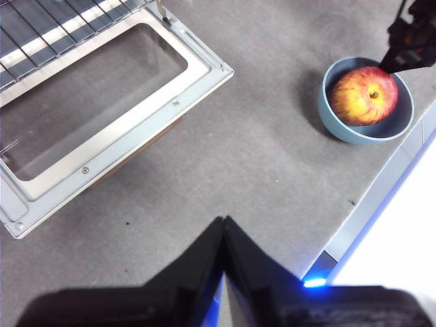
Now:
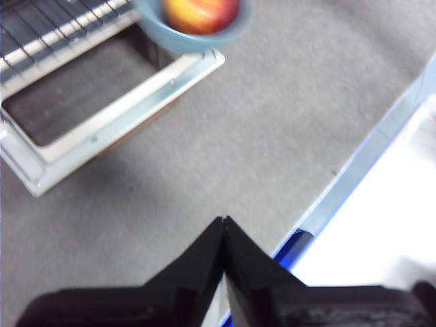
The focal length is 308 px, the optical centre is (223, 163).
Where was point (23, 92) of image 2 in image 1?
[4, 108]
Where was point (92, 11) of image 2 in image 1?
[79, 13]
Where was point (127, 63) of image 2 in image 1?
[123, 73]
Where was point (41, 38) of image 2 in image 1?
[20, 47]
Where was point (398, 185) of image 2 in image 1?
[420, 215]
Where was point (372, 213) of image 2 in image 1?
[394, 248]
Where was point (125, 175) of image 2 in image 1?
[120, 206]
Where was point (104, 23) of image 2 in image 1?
[95, 28]
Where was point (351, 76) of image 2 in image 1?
hidden
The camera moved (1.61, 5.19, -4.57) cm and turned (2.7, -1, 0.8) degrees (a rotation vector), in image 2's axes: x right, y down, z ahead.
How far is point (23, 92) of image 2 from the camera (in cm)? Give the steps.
Match in image 1: (4, 108)
Lens distortion: small
Without the rotation = (4, 108) rotated by (-2.7, 1, -0.8) degrees = (13, 126)
Disparity in y = 126 − 92 = 34 px
Pixels from centre = 126 − 163 = -37 px
Depth = (focal length × move down − pixels from centre × move ahead) ÷ disparity = (308 × 5.19 − (-37) × (-4.57)) ÷ 34 = (1598.52 − 169.09) ÷ 34 = 1429.43 ÷ 34 = 42.0 cm
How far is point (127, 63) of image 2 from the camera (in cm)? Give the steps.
Match in image 1: (123, 73)
Lens distortion: small
Without the rotation = (123, 73) rotated by (-2.7, 1, -0.8) degrees = (129, 90)
Disparity in y = 90 − 63 = 27 px
Pixels from centre = 90 − 163 = -73 px
Depth = (focal length × move down − pixels from centre × move ahead) ÷ disparity = (308 × 5.19 − (-73) × (-4.57)) ÷ 27 = (1598.52 − 333.61) ÷ 27 = 1264.91 ÷ 27 = 46.8 cm
